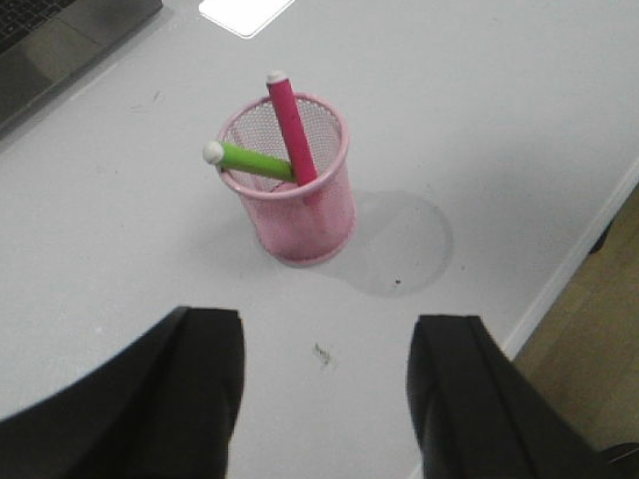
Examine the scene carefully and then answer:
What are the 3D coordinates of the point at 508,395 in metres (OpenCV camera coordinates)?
(0.029, 0.024, 0.089)

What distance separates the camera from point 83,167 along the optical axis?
51.5 cm

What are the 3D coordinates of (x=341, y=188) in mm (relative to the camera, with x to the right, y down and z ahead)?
(15, -34, 383)

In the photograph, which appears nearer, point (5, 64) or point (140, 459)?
point (140, 459)

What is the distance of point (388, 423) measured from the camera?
36.8 centimetres

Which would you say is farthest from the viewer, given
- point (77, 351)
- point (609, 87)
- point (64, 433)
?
point (609, 87)

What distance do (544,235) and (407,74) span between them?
0.634ft

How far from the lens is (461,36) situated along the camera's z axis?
52.1 centimetres

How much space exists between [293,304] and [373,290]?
0.192 ft

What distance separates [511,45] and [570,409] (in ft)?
2.747

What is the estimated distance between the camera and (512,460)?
7.7 centimetres

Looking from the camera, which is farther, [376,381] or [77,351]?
[77,351]

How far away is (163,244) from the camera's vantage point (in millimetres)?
462

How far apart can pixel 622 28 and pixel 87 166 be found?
0.489m

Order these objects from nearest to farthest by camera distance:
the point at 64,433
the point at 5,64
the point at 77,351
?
the point at 64,433 → the point at 77,351 → the point at 5,64

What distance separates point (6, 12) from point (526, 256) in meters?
0.601

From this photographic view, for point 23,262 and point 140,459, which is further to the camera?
point 23,262

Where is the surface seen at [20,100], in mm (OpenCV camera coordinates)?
(-289, -135, 557)

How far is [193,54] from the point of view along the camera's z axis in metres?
0.566

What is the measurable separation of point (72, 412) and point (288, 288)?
0.348 metres

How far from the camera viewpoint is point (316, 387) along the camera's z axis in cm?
38.7

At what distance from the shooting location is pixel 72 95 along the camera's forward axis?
22.16 inches

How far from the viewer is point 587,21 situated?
1.659 ft
